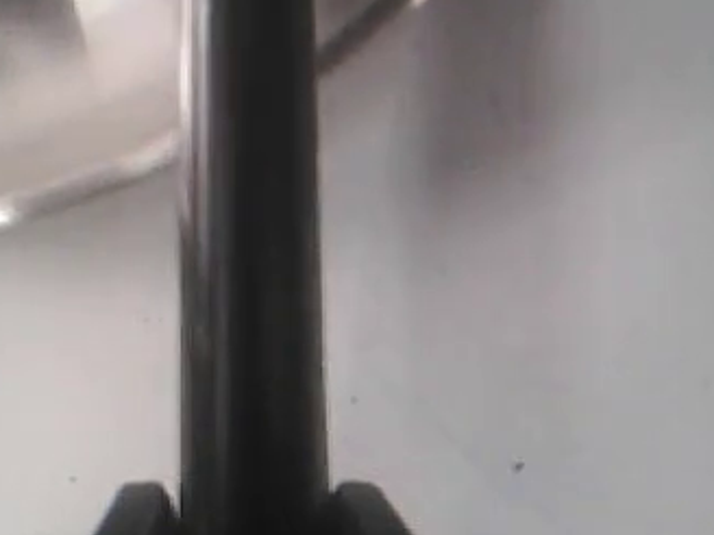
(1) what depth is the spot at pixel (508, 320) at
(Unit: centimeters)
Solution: 14.2 centimeters.
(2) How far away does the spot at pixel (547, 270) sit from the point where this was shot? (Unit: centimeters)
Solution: 13.9 centimeters.
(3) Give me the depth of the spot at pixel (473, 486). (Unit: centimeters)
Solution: 14.9 centimeters.
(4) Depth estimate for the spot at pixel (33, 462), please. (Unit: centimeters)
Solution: 16.1 centimeters.
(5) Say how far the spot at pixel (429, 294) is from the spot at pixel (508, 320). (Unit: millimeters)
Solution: 10 millimeters.
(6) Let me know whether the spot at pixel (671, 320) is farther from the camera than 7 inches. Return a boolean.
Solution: False
